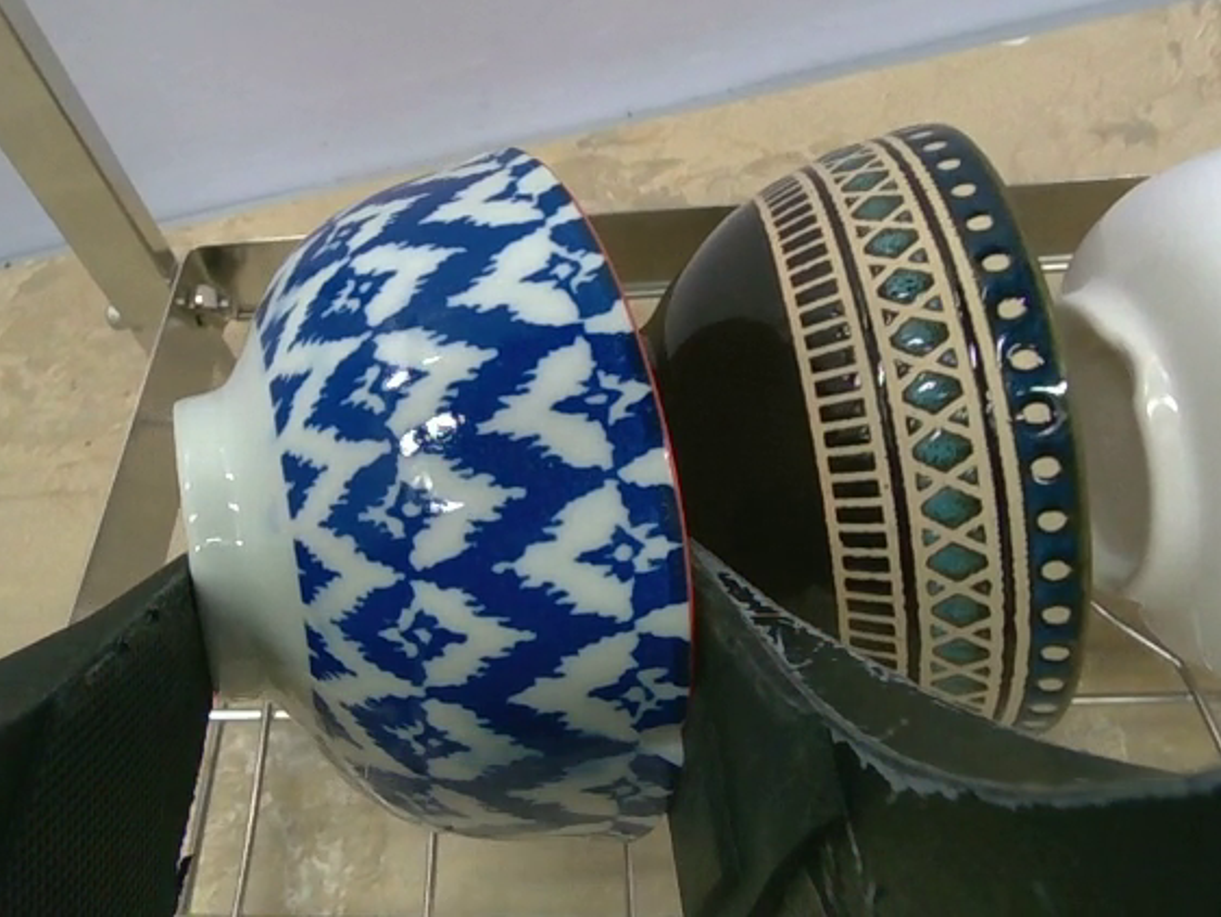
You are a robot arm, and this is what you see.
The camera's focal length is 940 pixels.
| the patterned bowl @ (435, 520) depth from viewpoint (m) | 0.103 |
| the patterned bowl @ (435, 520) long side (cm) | 8.7 |
